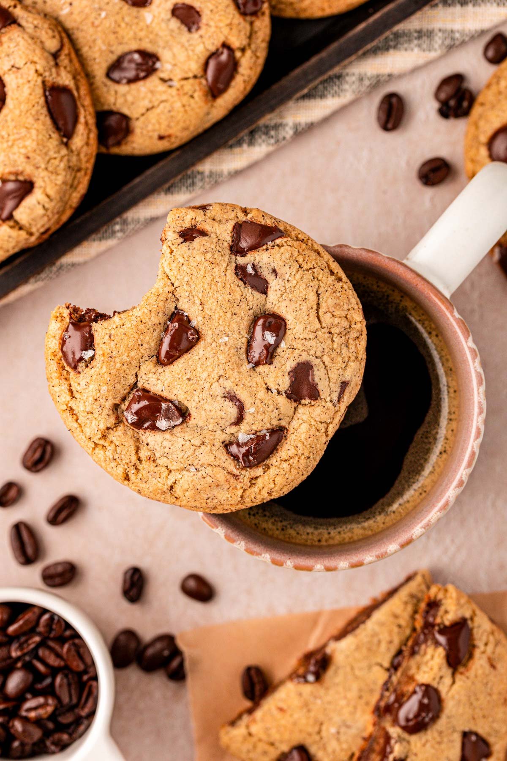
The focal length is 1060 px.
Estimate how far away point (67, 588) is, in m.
0.362
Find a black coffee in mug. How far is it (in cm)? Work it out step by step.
Pixel: (377, 431)
Edge pixels: (325, 543), (427, 315)
Apparent size = sqrt((427 - 325)**2 + (543 - 315)**2) = 250 px
Physical size ~ 7.6 cm
Depth = focal length * physical size / apparent size = 1060 * 7.6 / 250 = 32.2 cm
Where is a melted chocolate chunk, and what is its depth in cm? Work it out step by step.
Pixel: (152, 411)
Edge pixels: (126, 406), (185, 418)
Apparent size = sqrt((185 - 126)**2 + (418 - 406)**2) = 60 px
Physical size ~ 1.5 cm
Depth = focal length * physical size / apparent size = 1060 * 1.5 / 60 = 26.5 cm
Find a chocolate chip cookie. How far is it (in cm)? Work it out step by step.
Pixel: (214, 363)
Edge pixels: (94, 456), (340, 269)
Apparent size = sqrt((340 - 94)**2 + (456 - 269)**2) = 309 px
Physical size ~ 7.9 cm
Depth = focal length * physical size / apparent size = 1060 * 7.9 / 309 = 27.1 cm
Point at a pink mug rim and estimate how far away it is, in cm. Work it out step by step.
Pixel: (449, 472)
Edge pixels: (324, 570), (453, 307)
Apparent size = sqrt((453 - 324)**2 + (570 - 307)**2) = 293 px
Physical size ~ 8.2 cm
Depth = focal length * physical size / apparent size = 1060 * 8.2 / 293 = 29.7 cm
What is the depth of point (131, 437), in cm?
27.1
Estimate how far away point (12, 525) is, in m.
0.360
